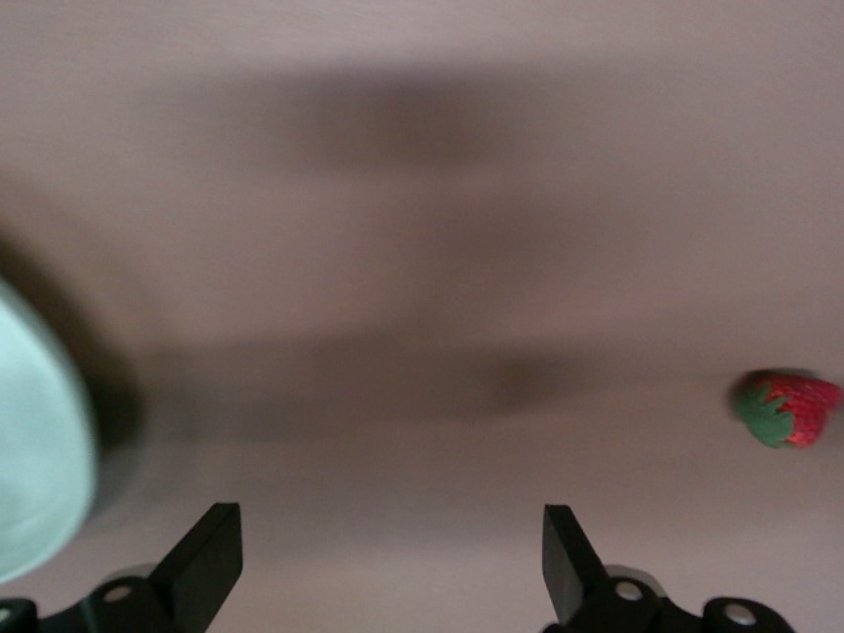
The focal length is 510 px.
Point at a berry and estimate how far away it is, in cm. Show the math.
Position in the image: (787, 408)
Edges: (759, 440), (800, 372)
Apparent span = sqrt((800 - 759)**2 + (440 - 372)**2) = 79 px
Real span ~ 3.5 cm
Distance from the camera = focal length * real span / apparent span = 510 * 3.5 / 79 = 22.6 cm
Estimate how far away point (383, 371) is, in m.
0.216
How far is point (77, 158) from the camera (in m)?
0.172
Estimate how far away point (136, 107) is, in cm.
16.5
